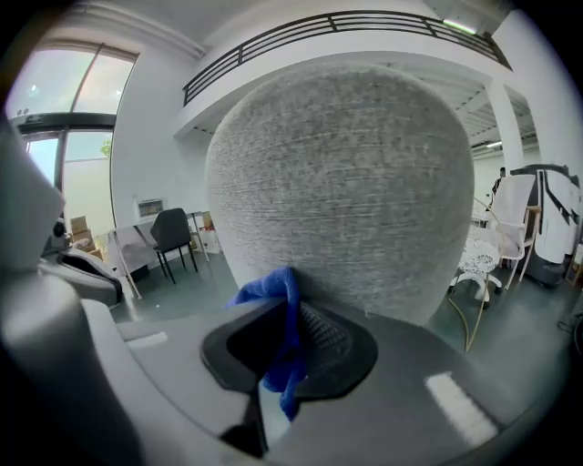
the surface at (166,237) depth estimate ... 113 cm
the surface at (195,278) depth estimate ... 138 cm
the surface at (196,157) depth estimate ... 249 cm
the surface at (178,139) depth estimate ... 200 cm
